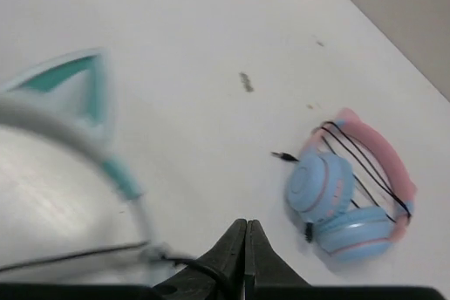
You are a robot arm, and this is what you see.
- Looking at this photo, what's the depth of the cat ear at (69, 83)? Roughly is fine. Reply in plain English.
- From the viewpoint of this photo, the cat ear at (69, 83) is 16 cm away.
- Operator check: the cat ear at (69, 83) left or right of TCP? Reply in plain English.
- In the photo, the cat ear at (69, 83) is found to the left of the gripper.
